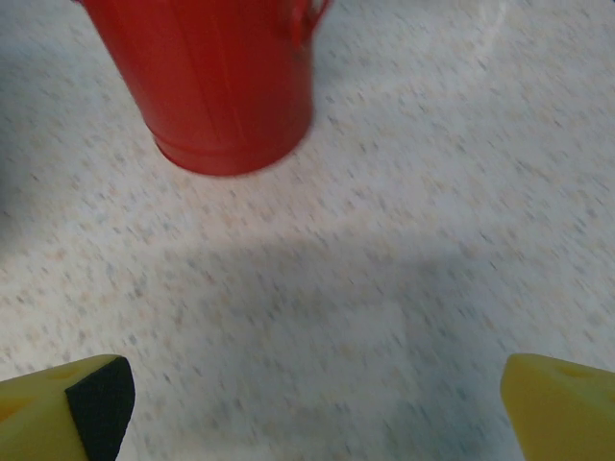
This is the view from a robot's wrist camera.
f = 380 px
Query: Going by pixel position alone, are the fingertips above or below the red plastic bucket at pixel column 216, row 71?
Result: Below
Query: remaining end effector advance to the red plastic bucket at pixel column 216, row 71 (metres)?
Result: Approx. 0.081 metres
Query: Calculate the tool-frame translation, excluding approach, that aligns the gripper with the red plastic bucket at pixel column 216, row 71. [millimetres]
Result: 35 millimetres to the left, 65 millimetres up
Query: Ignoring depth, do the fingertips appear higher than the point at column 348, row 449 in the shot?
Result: Yes
